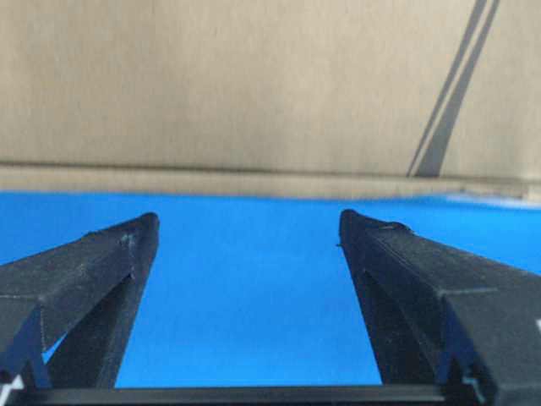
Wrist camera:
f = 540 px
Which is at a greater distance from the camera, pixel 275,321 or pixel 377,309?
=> pixel 275,321
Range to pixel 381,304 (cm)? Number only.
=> 14.1
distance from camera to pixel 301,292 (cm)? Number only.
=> 18.7
